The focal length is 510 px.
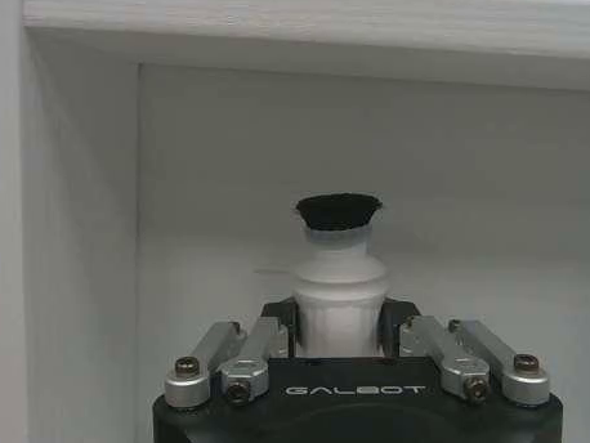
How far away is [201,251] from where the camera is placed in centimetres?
24.8

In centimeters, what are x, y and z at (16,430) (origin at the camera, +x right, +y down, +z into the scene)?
(-8.7, 6.5, 16.3)

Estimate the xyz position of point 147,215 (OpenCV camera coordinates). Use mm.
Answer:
(-70, -3, 245)

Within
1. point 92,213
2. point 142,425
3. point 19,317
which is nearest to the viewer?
point 19,317

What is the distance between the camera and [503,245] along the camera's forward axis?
0.785 feet

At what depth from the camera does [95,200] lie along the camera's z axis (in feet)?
0.642

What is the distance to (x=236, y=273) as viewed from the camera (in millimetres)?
249

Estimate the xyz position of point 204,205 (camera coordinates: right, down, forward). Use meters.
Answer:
(-0.043, -0.008, 0.244)

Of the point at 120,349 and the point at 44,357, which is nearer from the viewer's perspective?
the point at 44,357

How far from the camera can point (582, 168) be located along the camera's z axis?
9.05 inches

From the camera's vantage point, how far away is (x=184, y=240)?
24.7cm

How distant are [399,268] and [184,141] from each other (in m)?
0.119

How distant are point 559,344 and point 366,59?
0.574 feet

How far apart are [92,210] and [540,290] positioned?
205 mm

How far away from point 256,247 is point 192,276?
35mm

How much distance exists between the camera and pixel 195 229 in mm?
246

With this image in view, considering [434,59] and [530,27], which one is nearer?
[530,27]

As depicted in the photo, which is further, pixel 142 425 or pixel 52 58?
pixel 142 425

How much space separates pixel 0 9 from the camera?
13.8cm

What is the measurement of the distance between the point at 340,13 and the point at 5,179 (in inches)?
4.17

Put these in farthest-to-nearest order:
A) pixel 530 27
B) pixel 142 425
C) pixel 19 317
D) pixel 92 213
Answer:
pixel 142 425
pixel 92 213
pixel 19 317
pixel 530 27

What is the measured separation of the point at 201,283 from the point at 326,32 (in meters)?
0.151

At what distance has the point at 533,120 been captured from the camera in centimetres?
22.7
